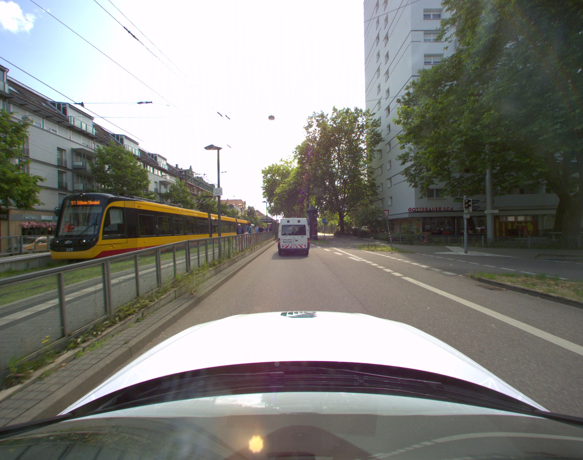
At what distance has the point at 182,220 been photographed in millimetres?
17070

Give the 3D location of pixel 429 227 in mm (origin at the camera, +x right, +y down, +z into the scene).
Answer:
(19477, -231, 31617)

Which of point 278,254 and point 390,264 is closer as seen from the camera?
point 390,264

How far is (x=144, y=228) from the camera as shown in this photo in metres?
12.7

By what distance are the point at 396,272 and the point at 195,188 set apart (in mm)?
66624

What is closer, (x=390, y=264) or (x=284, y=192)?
(x=390, y=264)

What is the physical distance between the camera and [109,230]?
10644 millimetres

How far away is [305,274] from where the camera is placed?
7.71 meters

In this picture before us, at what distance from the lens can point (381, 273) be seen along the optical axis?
7630 millimetres

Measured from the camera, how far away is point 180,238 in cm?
1640

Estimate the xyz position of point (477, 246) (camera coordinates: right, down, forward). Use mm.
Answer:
(14889, 1402, 17812)

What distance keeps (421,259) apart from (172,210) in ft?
53.0

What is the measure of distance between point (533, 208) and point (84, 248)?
42819mm

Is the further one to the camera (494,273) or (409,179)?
(409,179)

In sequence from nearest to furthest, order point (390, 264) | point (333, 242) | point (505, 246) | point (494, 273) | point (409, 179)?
point (494, 273), point (390, 264), point (505, 246), point (409, 179), point (333, 242)

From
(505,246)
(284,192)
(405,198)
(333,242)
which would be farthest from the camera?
(284,192)

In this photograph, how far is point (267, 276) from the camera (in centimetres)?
742

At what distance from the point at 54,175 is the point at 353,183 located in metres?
38.3

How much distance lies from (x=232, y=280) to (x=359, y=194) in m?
31.8

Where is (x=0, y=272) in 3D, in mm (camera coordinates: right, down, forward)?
(-11426, 1675, 8447)

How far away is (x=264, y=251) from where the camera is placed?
16.1m

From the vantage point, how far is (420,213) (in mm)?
24927

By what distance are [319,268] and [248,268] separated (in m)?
2.91
